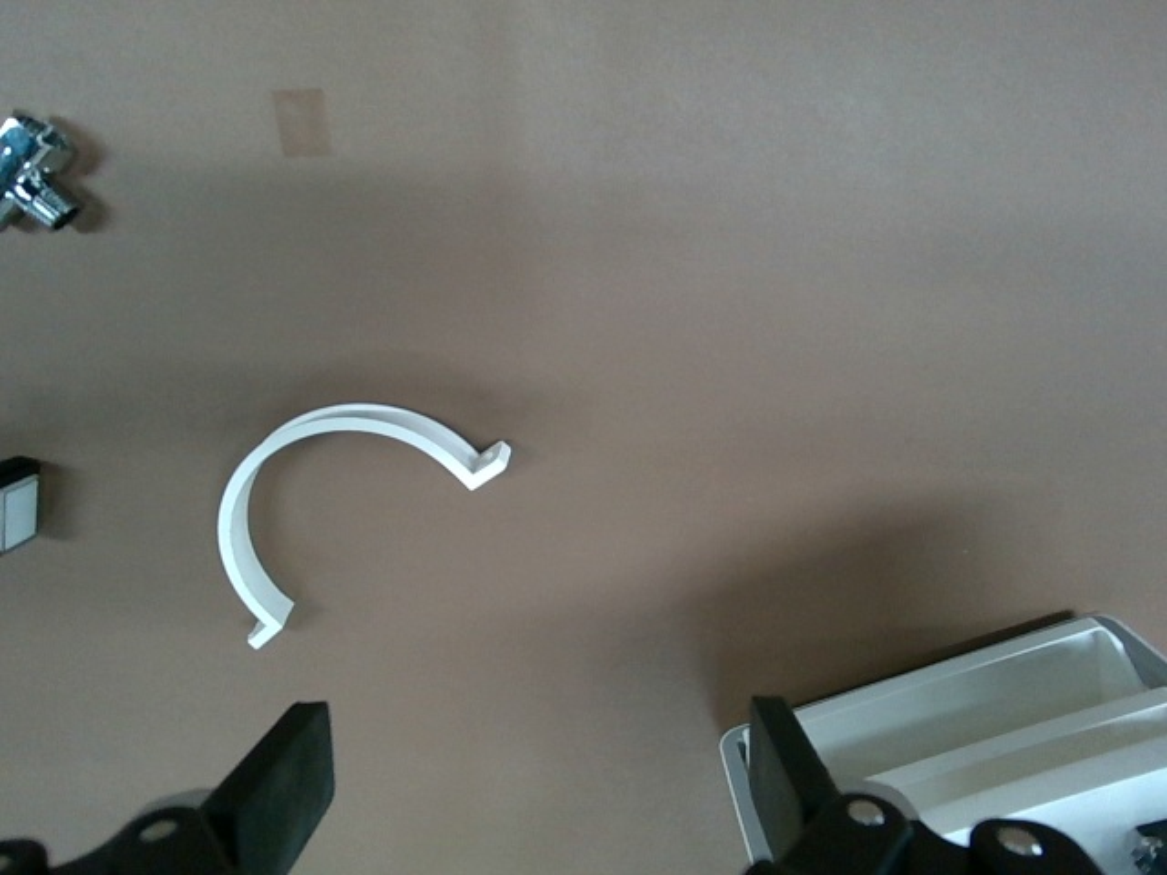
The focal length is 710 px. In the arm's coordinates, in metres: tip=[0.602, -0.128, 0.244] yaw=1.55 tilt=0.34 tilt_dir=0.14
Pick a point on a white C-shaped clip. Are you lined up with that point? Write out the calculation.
White C-shaped clip: at (263, 460)
Going straight down, the gripper lands at: (543, 377)
Gap right in the picture ≈ -0.154 m
Gap up in the picture ≈ -0.036 m
Picture right, in the arm's axes = (cos(yaw), sin(yaw)) = (cos(1.55), sin(1.55)) = (0.021, 1.000)
Picture up, in the arm's axes = (-sin(yaw), cos(yaw)) = (-1.000, 0.021)
Move = gap right × picture right + gap up × picture up = -0.154 × (0.021, 1.000) + (-0.036) × (-1.000, 0.021) = (0.033, -0.155) m
New position = tip + move = (0.602, -0.128) + (0.033, -0.155) = (0.635, -0.283) m
Length of the move = √(0.033² + (-0.155)²) = 0.158 m
Lined up (within 0.02 m)? 0.158 ≥ 0.02, so no
